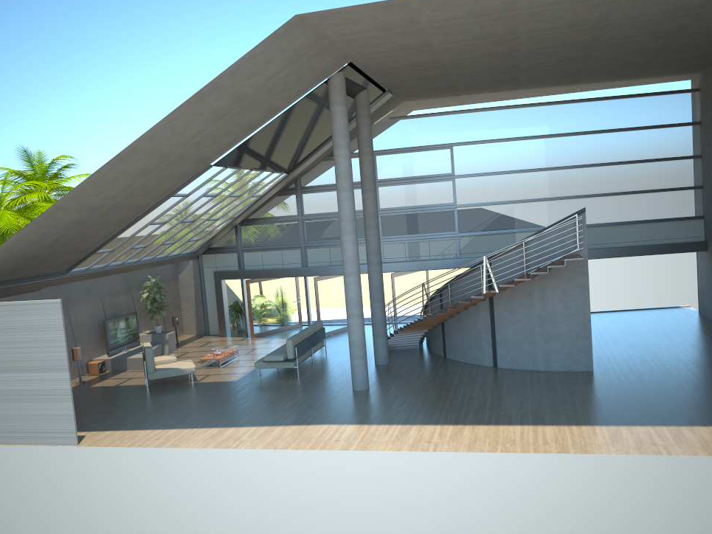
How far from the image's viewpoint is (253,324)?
21.9 metres

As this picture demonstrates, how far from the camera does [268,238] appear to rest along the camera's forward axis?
855 inches

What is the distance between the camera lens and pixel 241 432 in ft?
40.2

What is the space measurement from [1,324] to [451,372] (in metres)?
9.55

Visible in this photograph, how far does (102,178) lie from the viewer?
12.0 meters

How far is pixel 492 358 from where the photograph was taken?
15.5 m

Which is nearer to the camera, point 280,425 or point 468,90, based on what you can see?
point 280,425

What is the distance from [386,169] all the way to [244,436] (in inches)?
420

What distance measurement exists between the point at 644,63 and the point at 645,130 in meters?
3.05

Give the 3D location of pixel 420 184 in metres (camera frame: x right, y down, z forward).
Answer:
(1.99, -2.55, 20.05)

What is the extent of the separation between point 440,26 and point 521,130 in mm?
8552

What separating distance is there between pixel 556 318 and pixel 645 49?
653 cm

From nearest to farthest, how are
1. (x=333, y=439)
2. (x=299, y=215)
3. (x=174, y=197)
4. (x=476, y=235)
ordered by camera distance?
1. (x=333, y=439)
2. (x=174, y=197)
3. (x=476, y=235)
4. (x=299, y=215)

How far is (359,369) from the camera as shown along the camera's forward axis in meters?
14.4

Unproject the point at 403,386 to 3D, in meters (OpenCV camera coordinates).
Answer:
(1.05, 2.65, 14.56)

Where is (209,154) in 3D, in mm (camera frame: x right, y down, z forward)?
(-3159, -2433, 14152)

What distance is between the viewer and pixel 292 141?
1668 cm

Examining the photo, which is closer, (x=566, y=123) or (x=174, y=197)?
(x=174, y=197)

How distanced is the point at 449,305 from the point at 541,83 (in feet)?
25.2

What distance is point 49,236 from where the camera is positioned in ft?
43.2

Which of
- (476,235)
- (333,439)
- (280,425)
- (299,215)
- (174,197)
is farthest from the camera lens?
(299,215)

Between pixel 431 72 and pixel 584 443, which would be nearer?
pixel 584 443

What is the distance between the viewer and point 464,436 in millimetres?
11128
